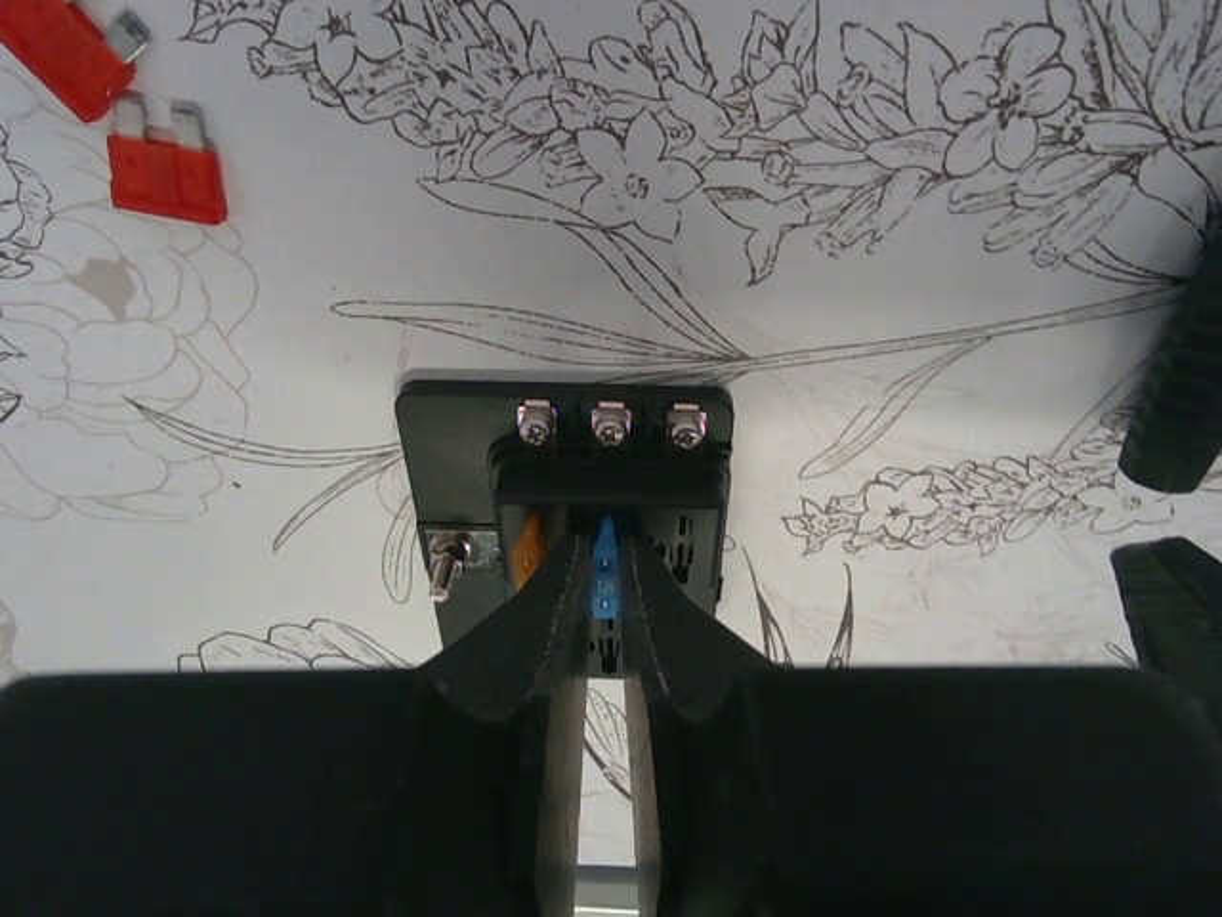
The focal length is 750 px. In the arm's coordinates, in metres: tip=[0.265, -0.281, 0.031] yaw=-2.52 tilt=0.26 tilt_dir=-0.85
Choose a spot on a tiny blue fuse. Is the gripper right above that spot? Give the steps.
Tiny blue fuse: at (604, 597)
Spot straight below the gripper: (580, 547)
Error right in the picture ≈ 0.005 m
Error up in the picture ≈ -0.011 m
Picture right, in the arm's axes = (cos(yaw), sin(yaw)) = (cos(-2.52), sin(-2.52)) = (-0.813, -0.582)
Picture up, in the arm's axes = (-sin(yaw), cos(yaw)) = (0.582, -0.813)
Move = error right × picture right + error up × picture up = 0.005 × (-0.813, -0.582) + (-0.011) × (0.582, -0.813) = (-0.010, 0.006) m
New position = tip + move = (0.265, -0.281) + (-0.010, 0.006) = (0.255, -0.275) m
Distance to move = √((-0.010)² + 0.006²) = 0.012 m
Lined up (within 0.02 m)? 0.012 < 0.02, so yes
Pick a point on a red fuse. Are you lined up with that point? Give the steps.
Red fuse: at (163, 172)
Spot straight below the gripper: (580, 547)
Error right in the picture ≈ -0.074 m
Error up in the picture ≈ 0.067 m
Picture right, in the arm's axes = (cos(yaw), sin(yaw)) = (cos(-2.52), sin(-2.52)) = (-0.813, -0.582)
Picture up, in the arm's axes = (-sin(yaw), cos(yaw)) = (0.582, -0.813)
Move = error right × picture right + error up × picture up = -0.074 × (-0.813, -0.582) + 0.067 × (0.582, -0.813) = (0.099, -0.011) m
New position = tip + move = (0.265, -0.281) + (0.099, -0.011) = (0.364, -0.292) m
Distance to move = √(0.099² + (-0.011)²) = 0.100 m
Lined up (within 0.02 m)? 0.100 ≥ 0.02, so no
